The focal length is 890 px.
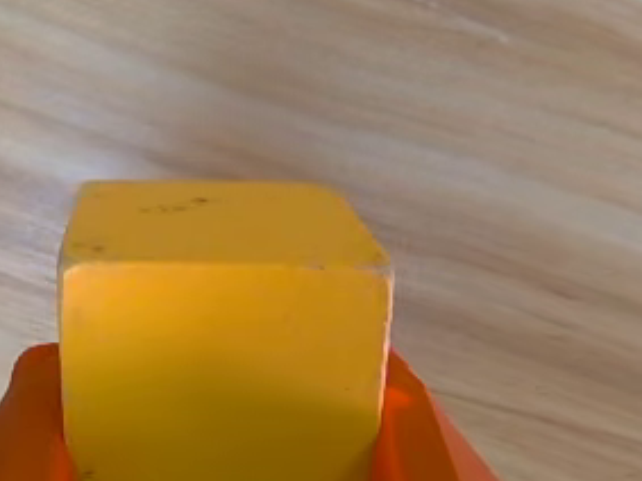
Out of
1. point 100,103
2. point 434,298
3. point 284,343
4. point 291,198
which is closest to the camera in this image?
point 284,343

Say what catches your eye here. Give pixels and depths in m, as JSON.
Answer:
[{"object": "yellow cube", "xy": [223, 357], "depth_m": 0.114}]

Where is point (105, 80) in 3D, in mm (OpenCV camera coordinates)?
(-57, -42, 233)

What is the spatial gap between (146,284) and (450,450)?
4.4 centimetres

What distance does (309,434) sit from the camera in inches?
4.71

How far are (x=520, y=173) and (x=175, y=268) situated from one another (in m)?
0.16

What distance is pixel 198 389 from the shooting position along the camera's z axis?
4.53 inches

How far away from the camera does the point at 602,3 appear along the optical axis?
24.3 cm

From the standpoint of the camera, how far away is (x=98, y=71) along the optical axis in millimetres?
233

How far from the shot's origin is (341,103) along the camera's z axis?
24.1 centimetres

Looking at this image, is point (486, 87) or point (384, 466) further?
point (486, 87)

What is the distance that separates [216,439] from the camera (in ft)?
0.39

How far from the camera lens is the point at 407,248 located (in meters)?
0.25

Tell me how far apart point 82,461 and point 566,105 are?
175mm

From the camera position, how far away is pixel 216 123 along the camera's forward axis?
239 millimetres

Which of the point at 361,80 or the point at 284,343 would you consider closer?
the point at 284,343

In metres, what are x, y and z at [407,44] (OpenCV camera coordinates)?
(0.021, -0.050, 0.240)
